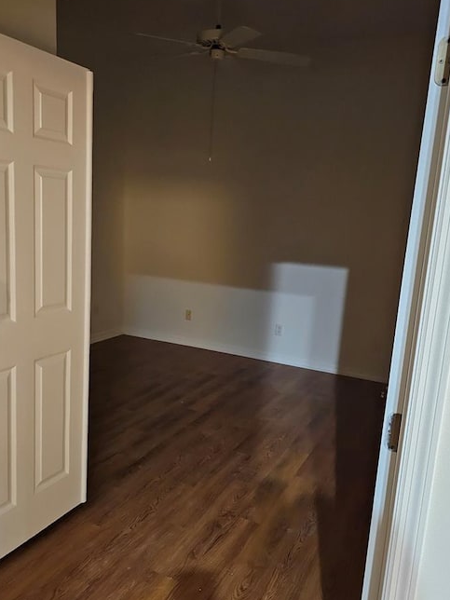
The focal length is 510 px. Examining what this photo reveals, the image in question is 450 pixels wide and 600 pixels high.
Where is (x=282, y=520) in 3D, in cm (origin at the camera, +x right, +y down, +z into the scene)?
(29, 113, 255)

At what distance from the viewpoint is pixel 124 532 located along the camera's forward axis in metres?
2.35

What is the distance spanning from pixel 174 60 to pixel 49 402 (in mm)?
4386

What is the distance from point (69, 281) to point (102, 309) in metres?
3.61

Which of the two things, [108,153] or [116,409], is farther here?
[108,153]

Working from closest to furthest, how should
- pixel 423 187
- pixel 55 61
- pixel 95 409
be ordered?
pixel 423 187
pixel 55 61
pixel 95 409

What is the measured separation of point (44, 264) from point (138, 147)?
4075 mm

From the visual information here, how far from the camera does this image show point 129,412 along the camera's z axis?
12.3 ft

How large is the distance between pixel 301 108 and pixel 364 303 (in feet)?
6.48

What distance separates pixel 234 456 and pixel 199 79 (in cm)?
396

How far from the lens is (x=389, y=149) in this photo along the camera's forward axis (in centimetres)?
475

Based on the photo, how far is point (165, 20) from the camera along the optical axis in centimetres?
422

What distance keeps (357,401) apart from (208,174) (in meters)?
2.82

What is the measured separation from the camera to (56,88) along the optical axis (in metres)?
2.00

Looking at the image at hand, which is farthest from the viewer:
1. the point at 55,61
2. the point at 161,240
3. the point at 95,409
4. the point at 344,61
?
the point at 161,240

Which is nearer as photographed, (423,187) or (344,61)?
(423,187)

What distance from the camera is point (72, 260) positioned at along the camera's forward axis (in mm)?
2206

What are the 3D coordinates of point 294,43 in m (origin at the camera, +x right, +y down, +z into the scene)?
(0.63, -2.31, 4.73)

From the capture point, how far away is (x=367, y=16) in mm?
4071

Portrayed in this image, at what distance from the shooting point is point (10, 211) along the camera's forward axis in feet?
6.11

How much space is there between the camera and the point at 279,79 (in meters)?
5.06

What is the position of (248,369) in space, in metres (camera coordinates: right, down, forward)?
(0.23, 0.71, 5.12)

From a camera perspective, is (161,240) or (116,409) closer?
(116,409)
